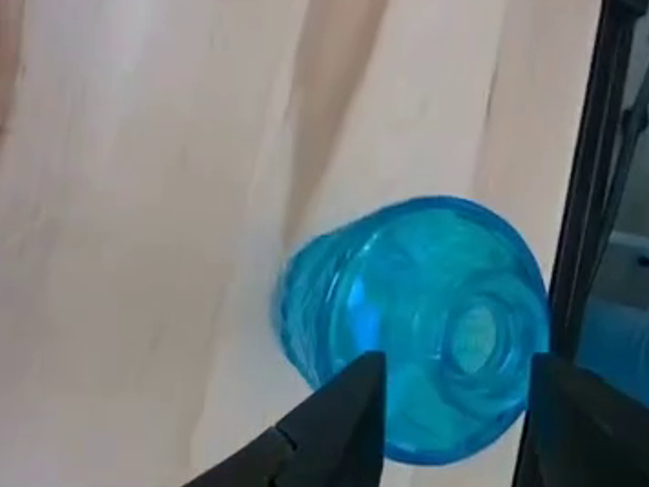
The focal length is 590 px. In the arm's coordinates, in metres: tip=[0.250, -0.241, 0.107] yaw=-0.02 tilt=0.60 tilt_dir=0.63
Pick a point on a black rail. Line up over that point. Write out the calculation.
Black rail: at (564, 272)
Where the gripper would land: (297, 333)
Offset right in the image ~ 0.130 m
Offset up in the image ~ 0.021 m
Image right, in the arm's axes = (cos(yaw), sin(yaw)) = (cos(-0.02), sin(-0.02)) = (1.000, -0.020)
Image up, in the arm's axes = (-sin(yaw), cos(yaw)) = (0.020, 1.000)
Move = offset right * image right + offset up * image up = 0.130 * (1.000, -0.020) + 0.021 * (0.020, 1.000) = (0.130, 0.018) m
New position = tip + move = (0.250, -0.241) + (0.130, 0.018) = (0.380, -0.223) m
Distance to move = sqrt(0.130**2 + 0.018**2) = 0.131 m
Lined up already (within 0.02 m)? 0.131 >= 0.02, so no
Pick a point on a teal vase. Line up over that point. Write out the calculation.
Teal vase: at (418, 327)
Where the gripper would land: (297, 333)
Offset right in the image ~ 0.009 m
Offset up in the image ~ 0.007 m
Image right, in the arm's axes = (cos(yaw), sin(yaw)) = (cos(-0.02), sin(-0.02)) = (1.000, -0.020)
Image up, in the arm's axes = (-sin(yaw), cos(yaw)) = (0.020, 1.000)
Move = offset right * image right + offset up * image up = 0.009 * (1.000, -0.020) + 0.007 * (0.020, 1.000) = (0.009, 0.007) m
New position = tip + move = (0.250, -0.241) + (0.009, 0.007) = (0.259, -0.234) m
Distance to move = sqrt(0.009**2 + 0.007**2) = 0.011 m
Lined up already (within 0.02 m)? 0.011 < 0.02, so yes
